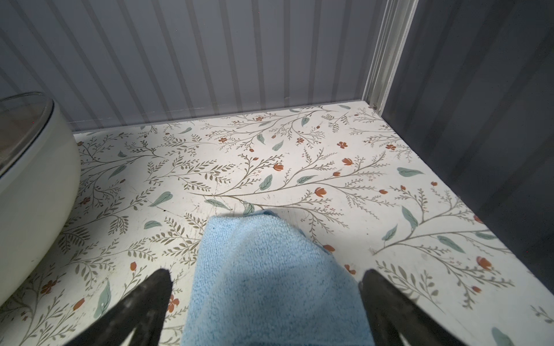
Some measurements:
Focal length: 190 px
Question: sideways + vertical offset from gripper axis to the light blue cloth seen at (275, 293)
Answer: Right by 0.4 cm; down by 4.0 cm

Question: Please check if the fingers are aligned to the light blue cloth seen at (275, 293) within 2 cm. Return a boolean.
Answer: False

